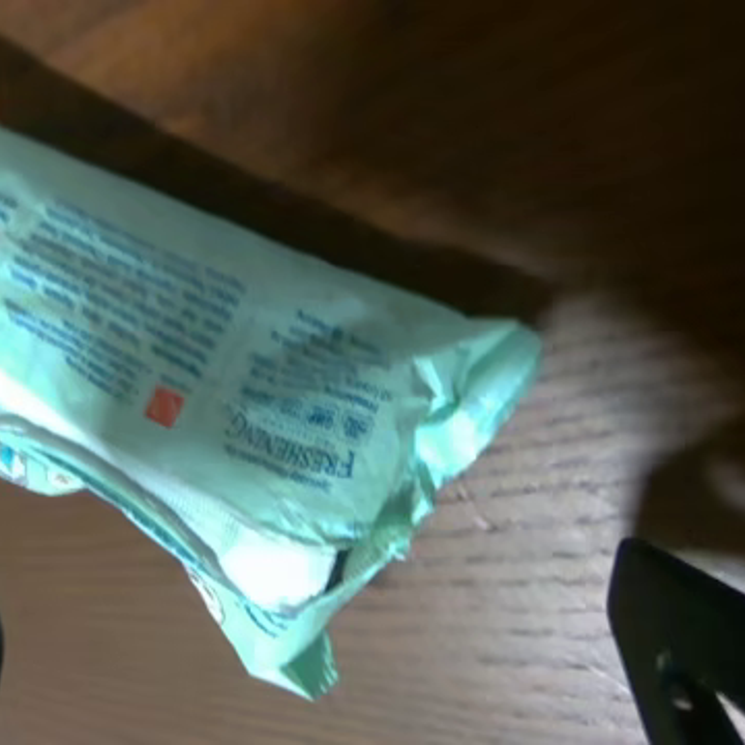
Euclidean distance to the green packet at column 179, row 371 from fingertips = 4.0 cm
